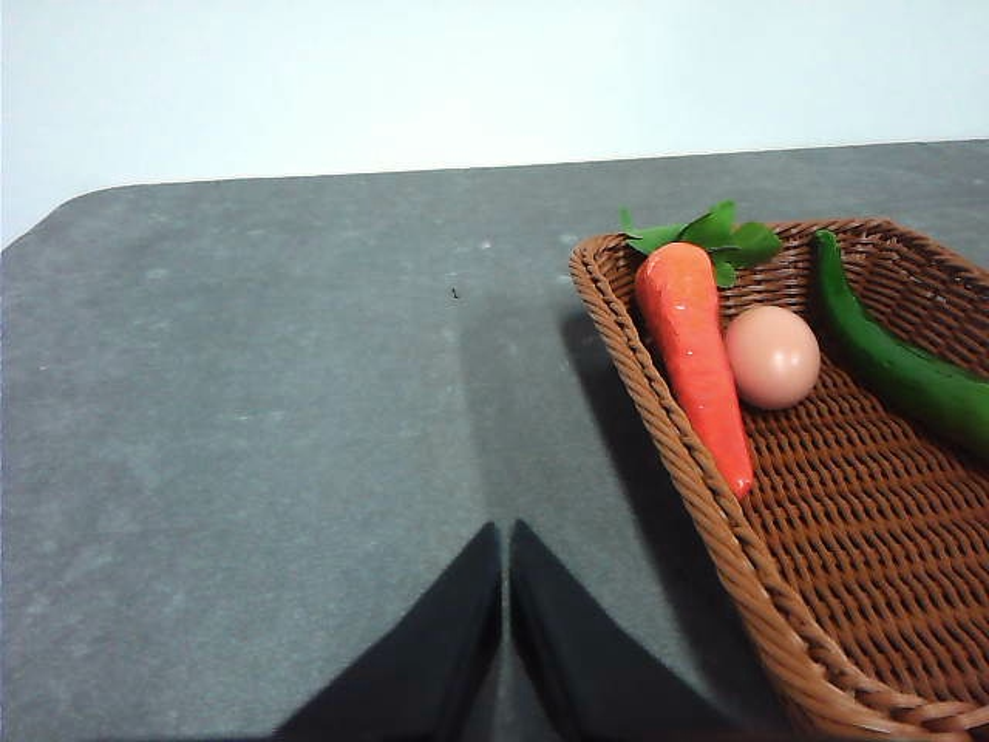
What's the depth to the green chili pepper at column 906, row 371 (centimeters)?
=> 32 centimeters
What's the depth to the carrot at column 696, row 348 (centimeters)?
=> 32 centimeters
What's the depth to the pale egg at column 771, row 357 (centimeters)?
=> 32 centimeters
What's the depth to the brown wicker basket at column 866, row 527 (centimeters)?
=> 27 centimeters
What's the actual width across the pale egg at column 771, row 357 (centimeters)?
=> 4 centimeters
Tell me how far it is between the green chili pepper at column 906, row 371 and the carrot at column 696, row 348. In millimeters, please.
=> 96 millimeters
